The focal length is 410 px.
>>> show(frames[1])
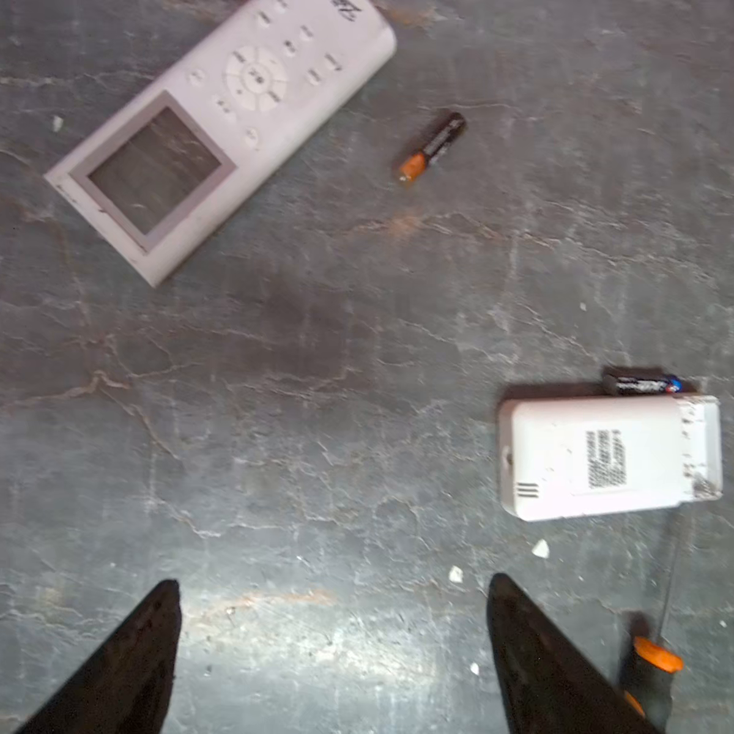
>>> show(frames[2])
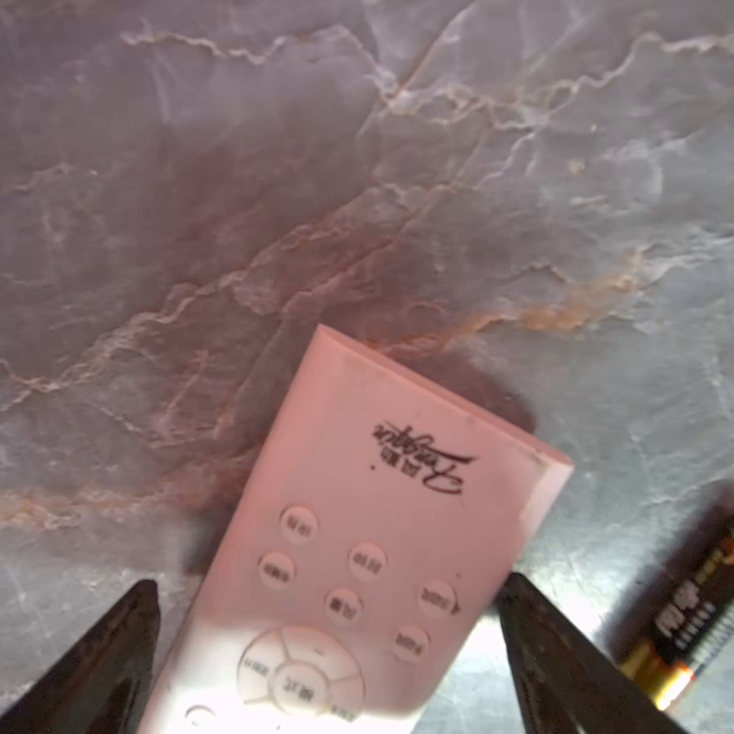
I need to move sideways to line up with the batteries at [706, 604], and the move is 79 mm to the right.
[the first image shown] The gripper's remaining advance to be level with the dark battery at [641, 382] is 129 mm.
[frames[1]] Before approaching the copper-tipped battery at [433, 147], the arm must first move 51 mm to the right and 86 mm up.
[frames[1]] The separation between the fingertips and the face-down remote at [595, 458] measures 167 mm.
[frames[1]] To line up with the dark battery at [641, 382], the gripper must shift right.
